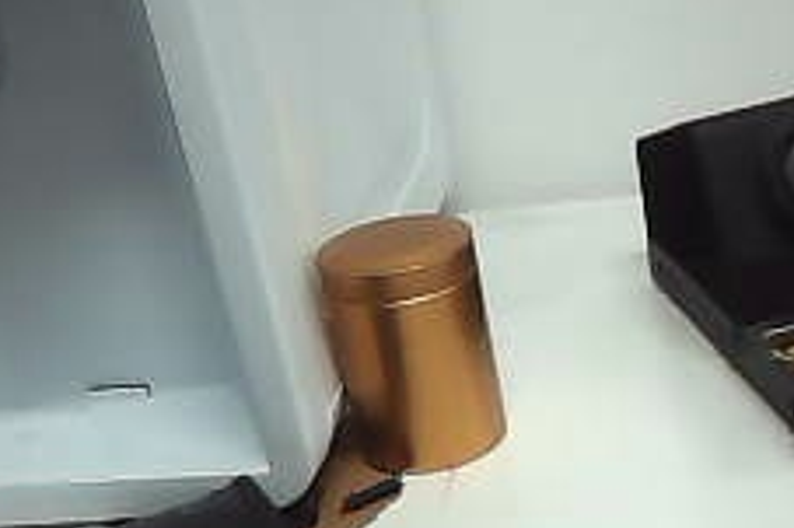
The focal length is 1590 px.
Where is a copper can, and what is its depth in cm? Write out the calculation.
Location: (407, 316)
Opposite edges: (388, 218), (433, 469)
Span in the image = √((433 - 388)² + (469 - 218)²) = 255 px
Real span ≈ 7.5 cm
Depth = focal length · real span / span in the image = 1590 · 7.5 / 255 = 46.8 cm
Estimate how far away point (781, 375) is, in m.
0.468
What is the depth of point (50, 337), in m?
0.479
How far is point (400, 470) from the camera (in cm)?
47.5
